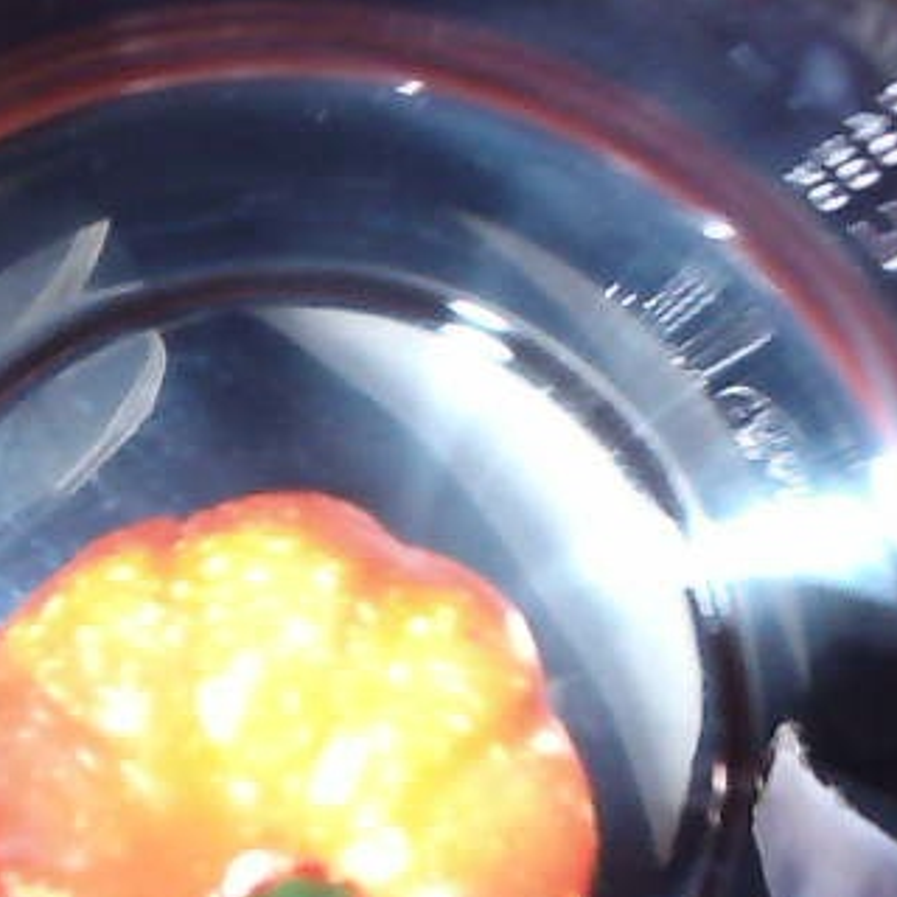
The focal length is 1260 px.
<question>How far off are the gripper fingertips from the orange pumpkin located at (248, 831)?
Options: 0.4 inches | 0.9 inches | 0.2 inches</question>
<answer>0.9 inches</answer>
